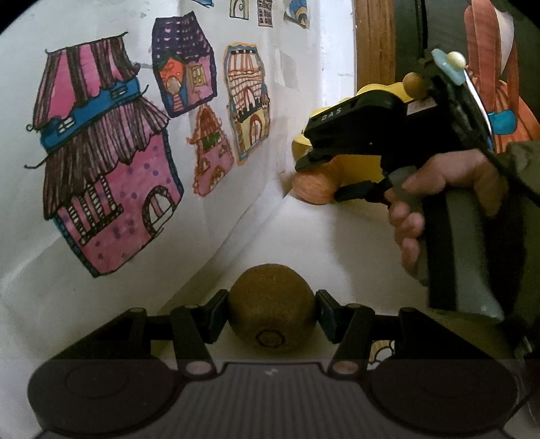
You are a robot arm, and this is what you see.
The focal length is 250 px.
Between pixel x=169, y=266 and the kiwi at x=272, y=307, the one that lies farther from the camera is pixel x=169, y=266.
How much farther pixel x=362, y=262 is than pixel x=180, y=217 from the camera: 7.4 centimeters.
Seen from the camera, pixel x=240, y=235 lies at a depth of 23.2 centimeters.
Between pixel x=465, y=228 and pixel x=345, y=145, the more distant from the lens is pixel x=345, y=145.
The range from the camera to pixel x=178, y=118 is 12.6 centimeters.
